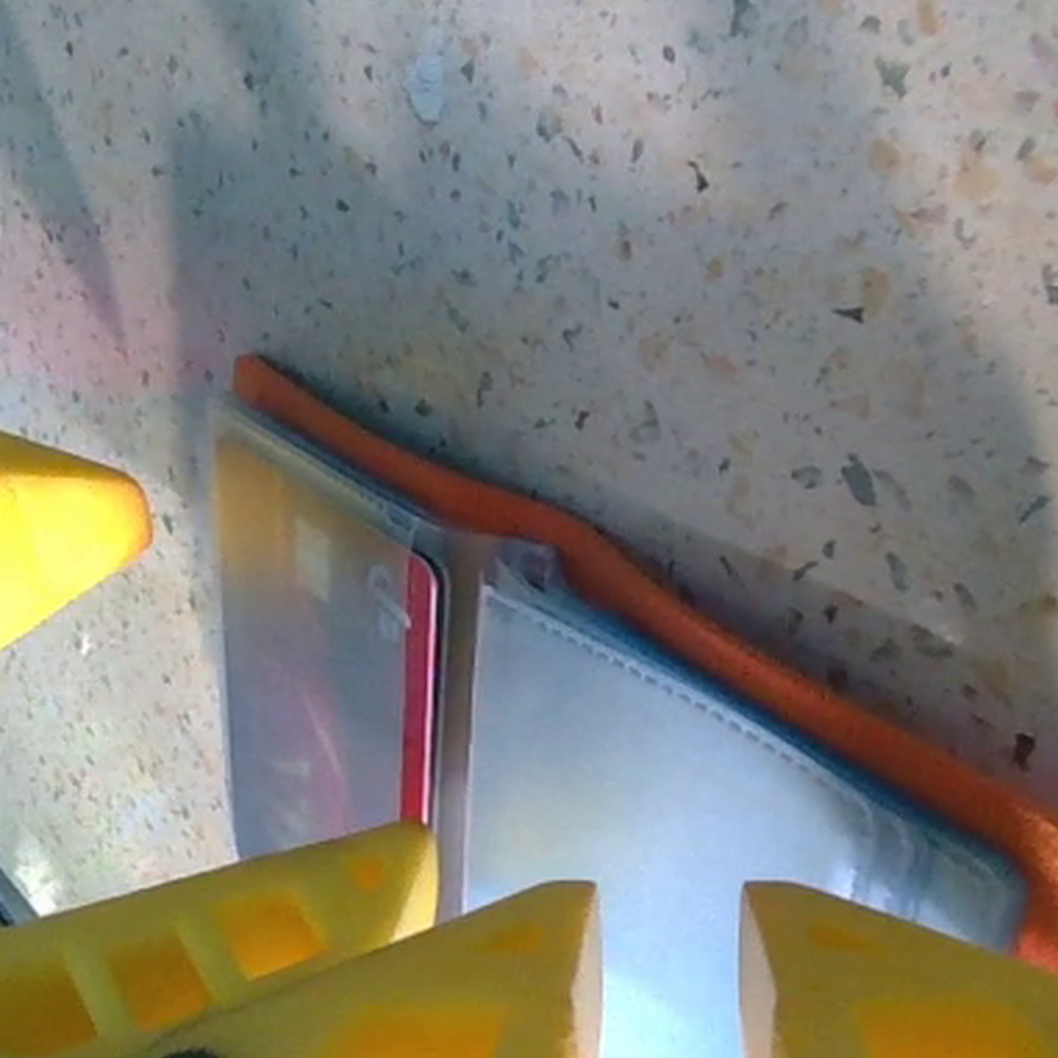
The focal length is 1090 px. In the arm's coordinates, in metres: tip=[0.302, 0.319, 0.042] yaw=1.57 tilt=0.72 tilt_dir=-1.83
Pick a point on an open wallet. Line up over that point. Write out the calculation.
Open wallet: pixel (678, 801)
Where the gripper would land: (821, 820)
Gap right in the picture ~ -0.019 m
Gap up in the picture ~ -0.004 m
Picture right, in the arm's axes = (cos(yaw), sin(yaw)) = (cos(1.57), sin(1.57)) = (0.001, 1.000)
Picture up, in the arm's axes = (-sin(yaw), cos(yaw)) = (-1.000, 0.001)
Move = gap right * picture right + gap up * picture up = -0.019 * (0.001, 1.000) + (-0.004) * (-1.000, 0.001) = (0.004, -0.019) m
New position = tip + move = (0.302, 0.319) + (0.004, -0.019) = (0.306, 0.300) m
Length of the move = sqrt(0.004**2 + (-0.019)**2) = 0.019 m
Lined up to begin with (within 0.02 m)? 0.019 < 0.02, so yes
